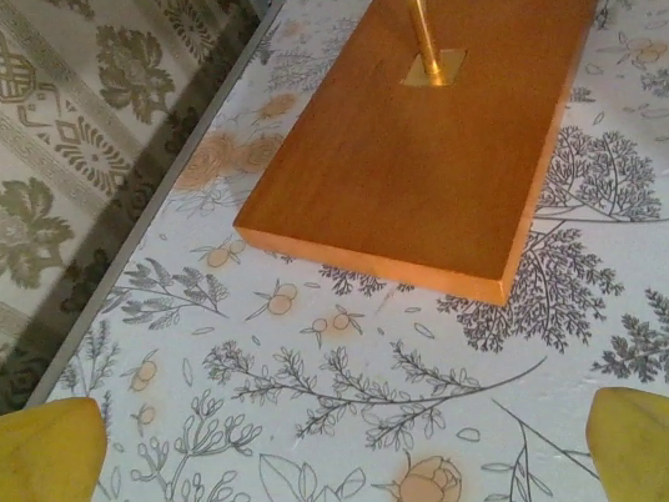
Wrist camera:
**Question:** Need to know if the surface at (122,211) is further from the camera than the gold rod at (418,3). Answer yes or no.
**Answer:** Yes.

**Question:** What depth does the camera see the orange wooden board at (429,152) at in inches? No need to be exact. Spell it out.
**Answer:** Eight inches.

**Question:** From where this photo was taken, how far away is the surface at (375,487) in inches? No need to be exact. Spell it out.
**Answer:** Six inches.

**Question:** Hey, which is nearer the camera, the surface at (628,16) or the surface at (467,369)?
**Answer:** The surface at (467,369).

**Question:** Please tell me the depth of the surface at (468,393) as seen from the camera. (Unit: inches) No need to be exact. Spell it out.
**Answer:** Six inches.

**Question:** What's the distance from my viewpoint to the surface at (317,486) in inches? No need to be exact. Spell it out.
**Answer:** Six inches.

